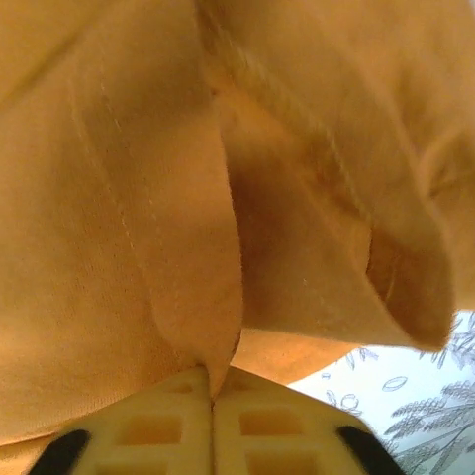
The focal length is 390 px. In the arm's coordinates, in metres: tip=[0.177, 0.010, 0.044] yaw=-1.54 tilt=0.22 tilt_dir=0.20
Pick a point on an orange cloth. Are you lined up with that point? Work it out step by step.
Orange cloth: at (85, 247)
Where the gripper would land: (213, 344)
Gap right in the image ≈ -0.034 m
Gap up in the image ≈ 0.031 m
Image right, in the arm's axes = (cos(yaw), sin(yaw)) = (cos(-1.54), sin(-1.54)) = (0.031, -1.000)
Image up, in the arm's axes = (-sin(yaw), cos(yaw)) = (1.000, 0.031)
Move = gap right * image right + gap up * image up = -0.034 * (0.031, -1.000) + 0.031 * (1.000, 0.031) = (0.030, 0.035) m
New position = tip + move = (0.177, 0.010) + (0.030, 0.035) = (0.207, 0.045) m
Distance to move = sqrt(0.030^2 + 0.035^2) = 0.046 m
Lined up (within 0.02 m)? 0.046 >= 0.02, so no
